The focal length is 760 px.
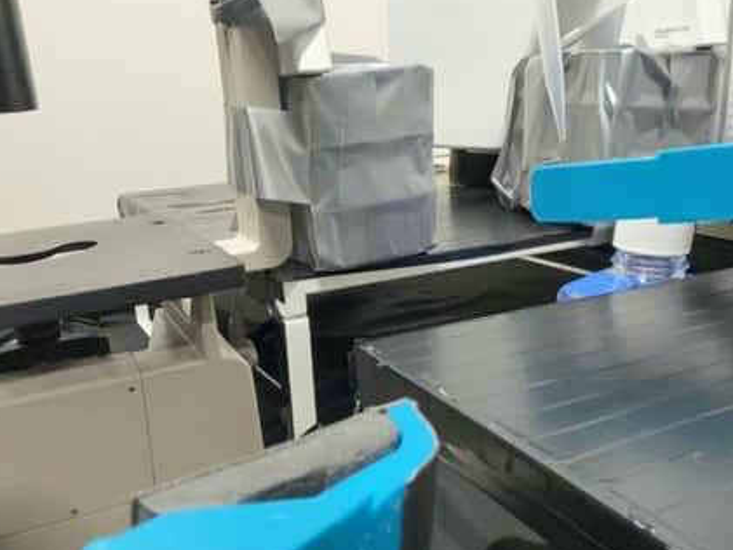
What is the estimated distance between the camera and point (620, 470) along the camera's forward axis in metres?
0.211

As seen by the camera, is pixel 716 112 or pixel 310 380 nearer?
pixel 310 380

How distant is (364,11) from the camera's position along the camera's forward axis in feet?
4.081

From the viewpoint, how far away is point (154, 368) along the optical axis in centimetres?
39.4

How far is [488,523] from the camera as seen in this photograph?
290mm

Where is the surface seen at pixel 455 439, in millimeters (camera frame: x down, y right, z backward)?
(57, 30, -260)

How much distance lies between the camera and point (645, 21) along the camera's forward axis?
55.7cm

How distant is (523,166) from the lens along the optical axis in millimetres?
593

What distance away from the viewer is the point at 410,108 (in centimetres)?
45.0

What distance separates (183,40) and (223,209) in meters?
0.497

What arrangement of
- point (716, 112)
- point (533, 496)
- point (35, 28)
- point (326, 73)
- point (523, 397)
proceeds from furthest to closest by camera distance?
point (35, 28) > point (716, 112) > point (326, 73) > point (523, 397) > point (533, 496)

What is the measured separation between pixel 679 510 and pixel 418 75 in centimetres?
31.2

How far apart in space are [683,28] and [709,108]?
5.7 centimetres

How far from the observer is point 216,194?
2.695 ft

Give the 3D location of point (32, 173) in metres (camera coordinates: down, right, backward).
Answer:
(-0.142, -0.467, -1.053)

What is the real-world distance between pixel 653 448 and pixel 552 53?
314 mm

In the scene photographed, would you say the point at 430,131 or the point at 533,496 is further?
the point at 430,131

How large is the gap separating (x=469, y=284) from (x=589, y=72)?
0.537 ft

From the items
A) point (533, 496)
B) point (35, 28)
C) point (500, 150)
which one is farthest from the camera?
point (35, 28)

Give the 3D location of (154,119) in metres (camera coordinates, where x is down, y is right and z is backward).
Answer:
(-0.226, -0.308, -1.106)

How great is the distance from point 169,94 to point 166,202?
382 millimetres

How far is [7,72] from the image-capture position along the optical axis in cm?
36.4
